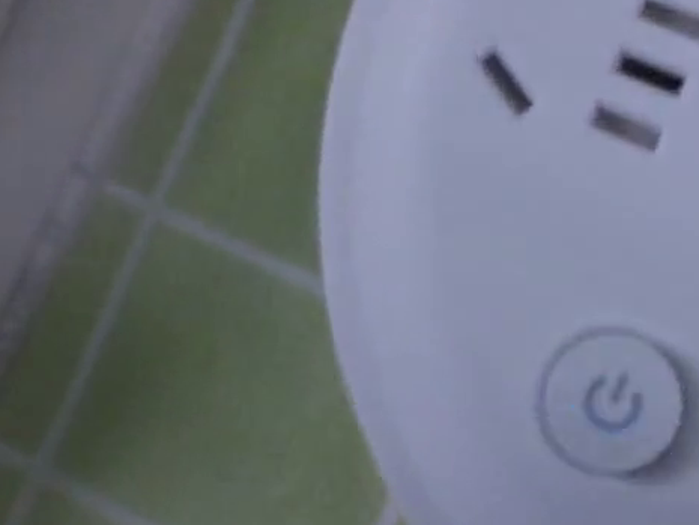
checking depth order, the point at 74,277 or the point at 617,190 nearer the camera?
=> point at 617,190
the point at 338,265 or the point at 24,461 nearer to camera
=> point at 338,265
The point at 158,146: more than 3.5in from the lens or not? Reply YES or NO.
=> YES.
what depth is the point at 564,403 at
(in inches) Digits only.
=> 5.9
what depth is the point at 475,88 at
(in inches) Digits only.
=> 6.2
